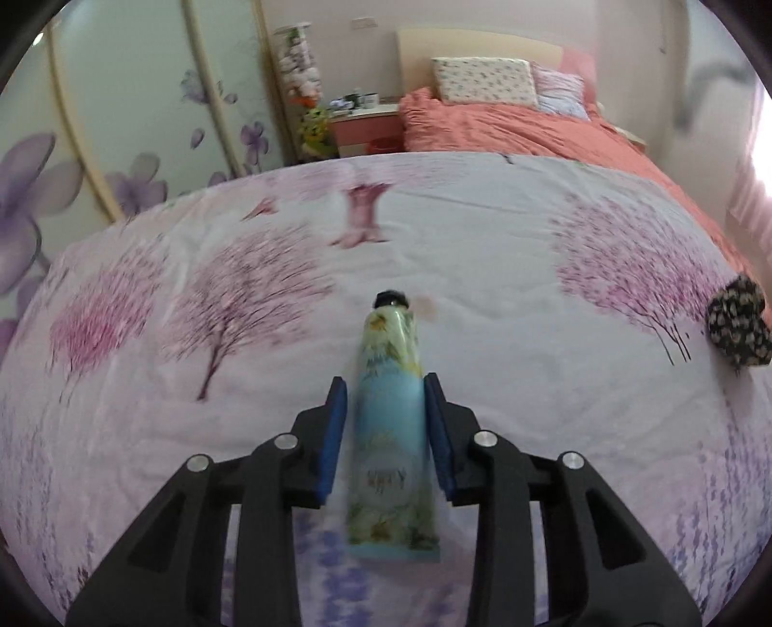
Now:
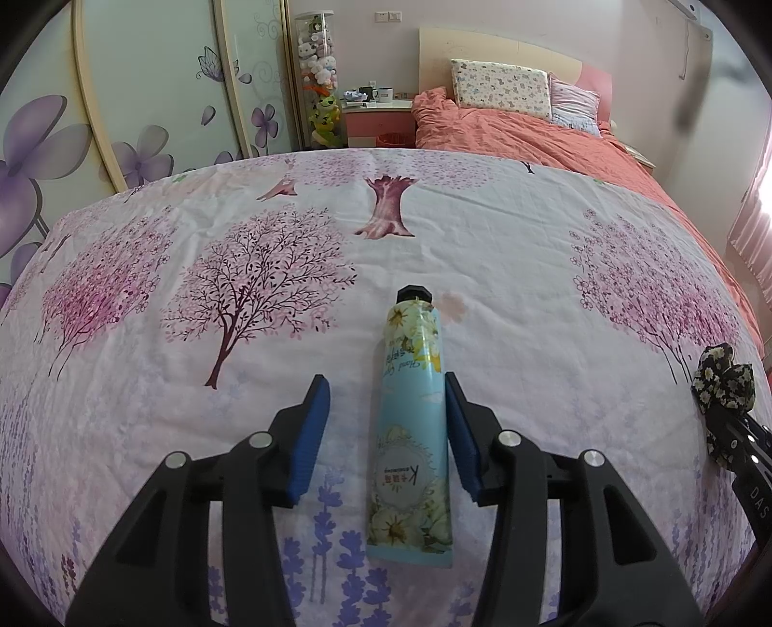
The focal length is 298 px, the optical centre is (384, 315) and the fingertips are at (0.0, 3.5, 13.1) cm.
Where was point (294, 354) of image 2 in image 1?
[275, 365]
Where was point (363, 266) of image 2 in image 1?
[338, 275]
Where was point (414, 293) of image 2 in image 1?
[391, 298]
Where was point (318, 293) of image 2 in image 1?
[296, 305]
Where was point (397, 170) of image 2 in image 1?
[373, 177]
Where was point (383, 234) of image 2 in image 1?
[358, 242]
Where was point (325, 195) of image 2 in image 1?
[304, 209]
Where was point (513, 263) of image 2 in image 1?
[488, 257]
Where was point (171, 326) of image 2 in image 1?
[166, 347]
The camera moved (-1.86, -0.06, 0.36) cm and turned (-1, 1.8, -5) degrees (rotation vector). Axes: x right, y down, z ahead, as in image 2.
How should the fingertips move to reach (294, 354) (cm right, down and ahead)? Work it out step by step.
Match in image 1: (275, 365)
Lens distortion: too large to triangulate
Depth by eye ≈ 13.6 cm
Right of the camera ≈ -4.3 cm
Down from the camera ≈ 1.9 cm
From the fingertips = (right, down, depth) − fingertips = (-4.3, 1.9, 13.6) − (0.0, 3.5, 13.1) = (-4.3, -1.6, 0.5) cm
Between the fingers? maybe
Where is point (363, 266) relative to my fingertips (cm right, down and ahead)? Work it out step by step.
Match in image 1: (338, 275)
Lens distortion: small
Without the rotation = (338, 275) rotated by (1, -1.8, 5) degrees = (332, 265)
Shift in x = 332 − 363 = -31 px
Pixels from centre = 332 − 384 = -52 px
Depth = (focal length × move right − pixels from centre × move ahead) / shift = (298 × (-1.86) − (-52) × 0.36) / (-31) = (-554.28 − (-18.72)) / (-31) = -535.56 / (-31) = 17.3 cm
Right of the camera = (x − centre x) × depth / focal length = (363 − 384) × 17.3 / 298 = -1.2 cm
Down from the camera = (y − centre y) × depth / focal length = (266 − 315) × 17.3 / 298 = -2.8 cm
From the fingertips = (right, down, depth) − fingertips = (-1.2, -2.8, 17.3) − (0.0, 3.5, 13.1) = (-1.2, -6.3, 4.2) cm
Between the fingers? no
